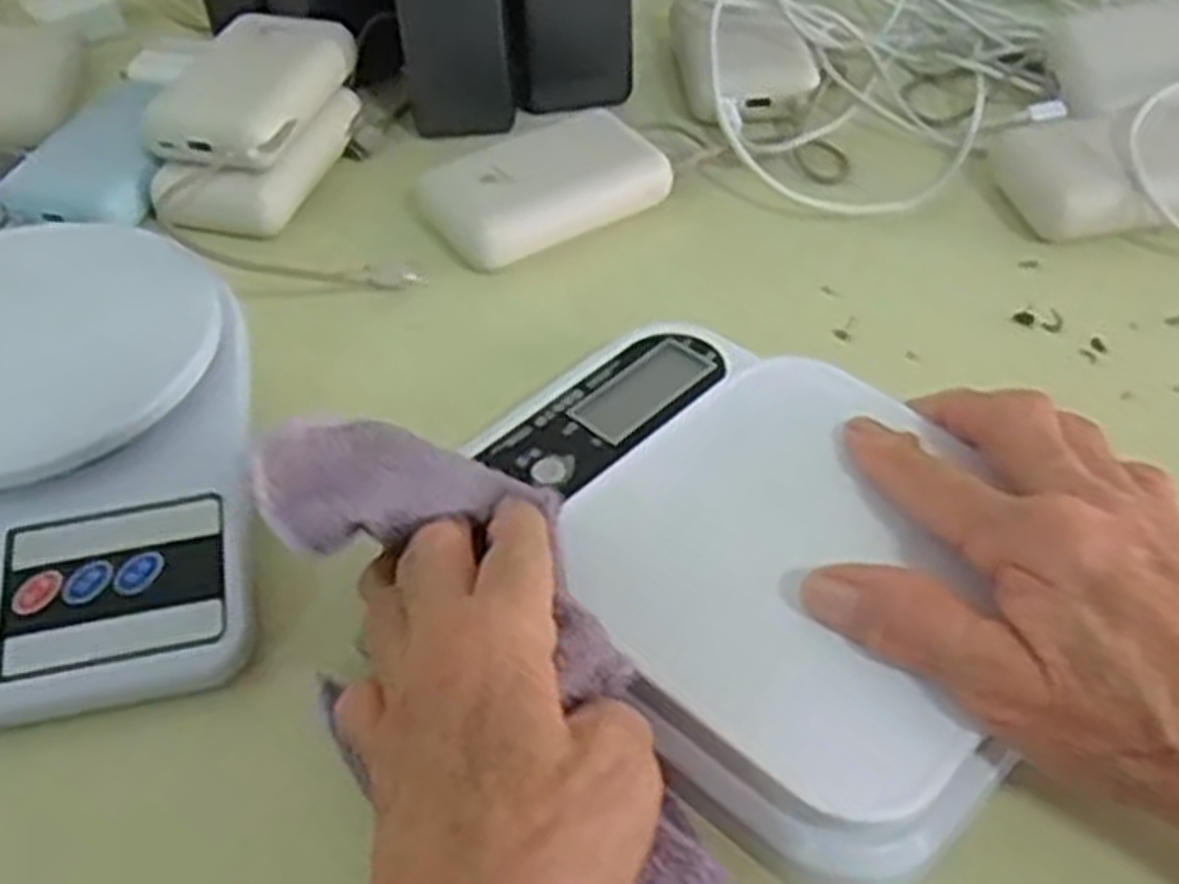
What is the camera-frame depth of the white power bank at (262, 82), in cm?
53.7
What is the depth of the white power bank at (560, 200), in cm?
50.7
